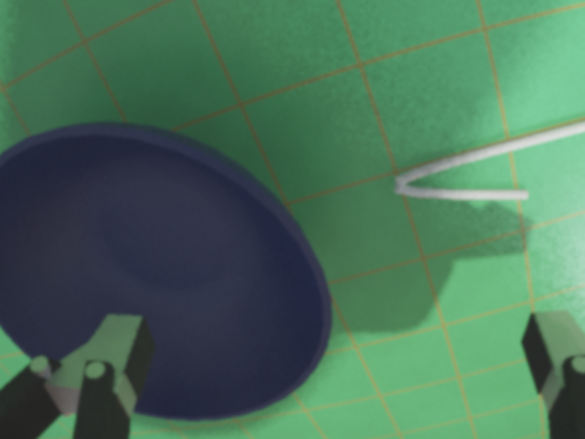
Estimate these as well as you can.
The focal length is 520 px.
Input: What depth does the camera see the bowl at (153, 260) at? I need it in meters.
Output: 0.212
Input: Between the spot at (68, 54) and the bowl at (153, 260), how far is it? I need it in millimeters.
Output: 91
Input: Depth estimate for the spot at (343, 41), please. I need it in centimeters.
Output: 15.9
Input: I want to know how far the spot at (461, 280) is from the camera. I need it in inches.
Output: 8.4
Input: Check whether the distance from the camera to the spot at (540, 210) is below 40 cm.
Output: yes
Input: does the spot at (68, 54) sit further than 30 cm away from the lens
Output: no
